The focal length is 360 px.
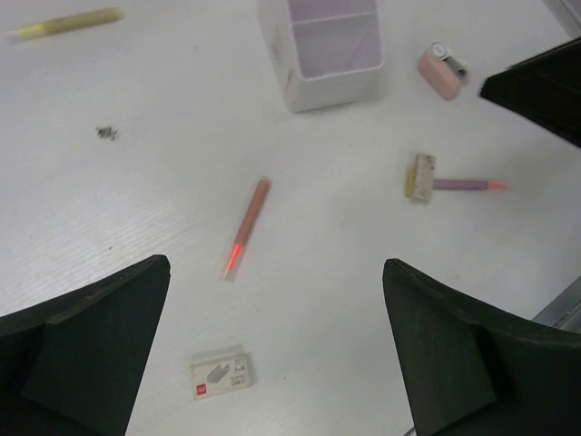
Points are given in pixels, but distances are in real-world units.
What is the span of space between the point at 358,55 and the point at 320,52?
4.8 centimetres

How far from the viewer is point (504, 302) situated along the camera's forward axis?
410 mm

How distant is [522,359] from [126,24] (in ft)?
1.56

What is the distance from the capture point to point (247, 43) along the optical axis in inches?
16.50

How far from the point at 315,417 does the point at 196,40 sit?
432mm

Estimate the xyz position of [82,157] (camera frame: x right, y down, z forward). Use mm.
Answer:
(-212, -68, 364)

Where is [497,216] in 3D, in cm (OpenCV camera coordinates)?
(25.8, -0.8, 43.0)

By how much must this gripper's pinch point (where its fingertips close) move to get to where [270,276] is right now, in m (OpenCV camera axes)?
(-0.011, 0.039, 0.223)

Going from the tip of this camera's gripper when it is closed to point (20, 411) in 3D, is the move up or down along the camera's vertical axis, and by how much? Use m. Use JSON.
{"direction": "down", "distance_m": 0.020}

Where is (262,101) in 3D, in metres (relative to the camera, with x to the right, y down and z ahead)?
(-0.028, -0.141, 0.408)

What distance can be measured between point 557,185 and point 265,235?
1.261 feet

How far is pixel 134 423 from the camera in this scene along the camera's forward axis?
0.33 meters

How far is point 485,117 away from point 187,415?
48.9 cm

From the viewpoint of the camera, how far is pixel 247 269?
370 mm

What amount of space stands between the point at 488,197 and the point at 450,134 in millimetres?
90

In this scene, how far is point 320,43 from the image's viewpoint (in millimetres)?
369

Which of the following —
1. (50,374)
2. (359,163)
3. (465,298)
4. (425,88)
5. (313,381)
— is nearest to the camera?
(50,374)

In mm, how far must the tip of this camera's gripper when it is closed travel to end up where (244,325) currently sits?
230

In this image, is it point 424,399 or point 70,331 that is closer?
point 70,331

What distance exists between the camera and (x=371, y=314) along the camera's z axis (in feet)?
1.25

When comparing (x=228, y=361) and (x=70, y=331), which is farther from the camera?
(x=228, y=361)

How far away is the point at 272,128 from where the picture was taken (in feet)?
1.33

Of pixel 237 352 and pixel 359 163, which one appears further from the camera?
pixel 359 163

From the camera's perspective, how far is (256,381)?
35.1 cm

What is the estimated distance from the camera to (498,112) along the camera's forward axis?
45.9cm

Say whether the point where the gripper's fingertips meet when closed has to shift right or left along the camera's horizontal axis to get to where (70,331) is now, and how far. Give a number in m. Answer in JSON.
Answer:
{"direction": "left", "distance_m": 0.046}

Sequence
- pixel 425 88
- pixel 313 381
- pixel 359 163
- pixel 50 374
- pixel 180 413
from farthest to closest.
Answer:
1. pixel 425 88
2. pixel 359 163
3. pixel 313 381
4. pixel 180 413
5. pixel 50 374
